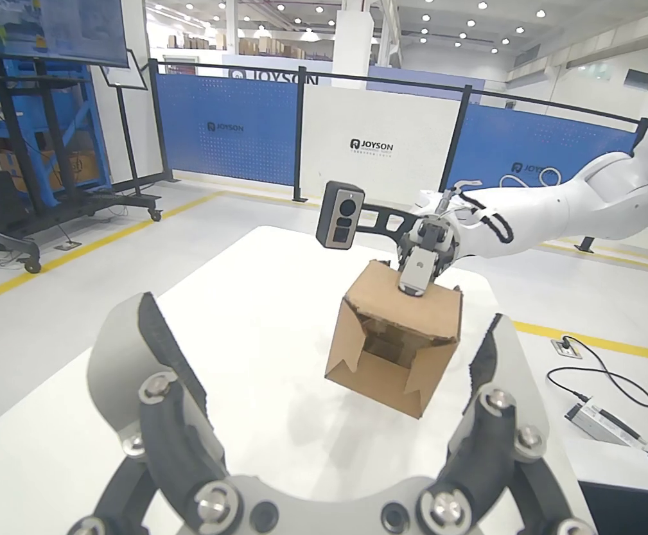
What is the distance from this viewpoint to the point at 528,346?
4.928 feet

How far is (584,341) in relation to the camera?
1572mm

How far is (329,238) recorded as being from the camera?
33.1 centimetres

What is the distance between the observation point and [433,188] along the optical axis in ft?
9.959

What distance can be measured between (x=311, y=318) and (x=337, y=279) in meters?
0.153

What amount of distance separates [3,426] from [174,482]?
37.0cm

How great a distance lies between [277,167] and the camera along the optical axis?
3.326 metres

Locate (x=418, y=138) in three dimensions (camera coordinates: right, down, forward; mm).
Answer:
(856, -1166, 2869)

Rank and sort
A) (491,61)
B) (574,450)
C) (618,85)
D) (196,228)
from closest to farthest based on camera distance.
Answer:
(574,450) < (196,228) < (618,85) < (491,61)

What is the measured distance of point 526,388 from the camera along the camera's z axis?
3.30 inches

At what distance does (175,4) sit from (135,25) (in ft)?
7.963

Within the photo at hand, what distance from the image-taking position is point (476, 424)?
0.072m

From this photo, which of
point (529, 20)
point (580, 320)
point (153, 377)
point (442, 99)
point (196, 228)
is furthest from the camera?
point (529, 20)

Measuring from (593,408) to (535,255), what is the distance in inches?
78.85

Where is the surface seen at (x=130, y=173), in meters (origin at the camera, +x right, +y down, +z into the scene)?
(-1.873, -0.914, 3.070)

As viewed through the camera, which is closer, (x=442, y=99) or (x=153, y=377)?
(x=153, y=377)

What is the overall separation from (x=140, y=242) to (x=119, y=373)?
92.64 inches

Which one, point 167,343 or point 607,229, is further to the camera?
point 607,229

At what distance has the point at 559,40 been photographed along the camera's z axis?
16.499ft

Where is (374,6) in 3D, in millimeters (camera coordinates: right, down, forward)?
(739, -3848, 4735)

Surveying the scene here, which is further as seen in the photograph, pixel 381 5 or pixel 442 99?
pixel 381 5

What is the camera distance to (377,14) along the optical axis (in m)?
4.942

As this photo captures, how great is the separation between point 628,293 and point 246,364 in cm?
304.2
